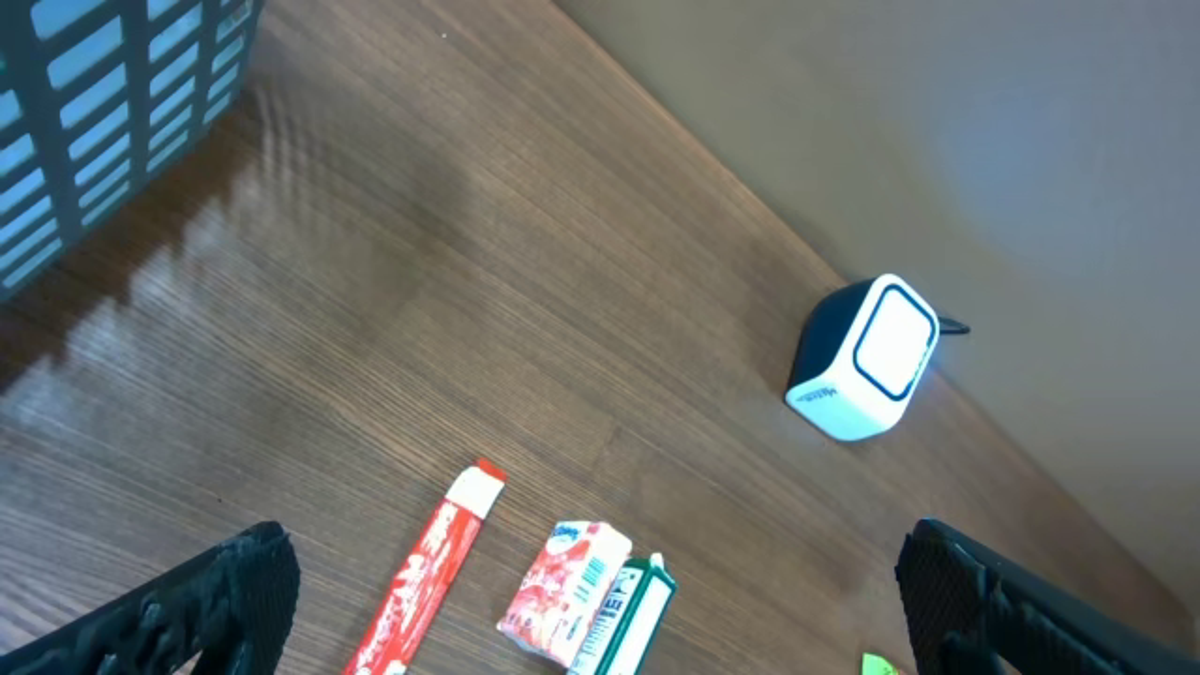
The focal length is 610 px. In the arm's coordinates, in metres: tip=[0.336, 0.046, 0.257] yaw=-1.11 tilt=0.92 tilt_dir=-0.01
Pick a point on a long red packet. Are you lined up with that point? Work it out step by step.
Long red packet: pixel (432, 565)
Going straight down, the gripper lands at: (330, 545)
Error right in the image ≈ 0.052 m
Error up in the image ≈ -0.010 m
Image right, in the arm's axes = (cos(yaw), sin(yaw)) = (cos(-1.11), sin(-1.11)) = (0.445, -0.896)
Image up, in the arm's axes = (-sin(yaw), cos(yaw)) = (0.896, 0.445)
Move = error right × image right + error up × image up = 0.052 × (0.445, -0.896) + (-0.010) × (0.896, 0.445) = (0.014, -0.051) m
Goal = tip + move = (0.336, 0.046) + (0.014, -0.051) = (0.350, -0.005) m
Length of the move = √(0.014² + (-0.051)²) = 0.053 m
Lined up (within 0.02 m)? 0.053 ≥ 0.02, so no
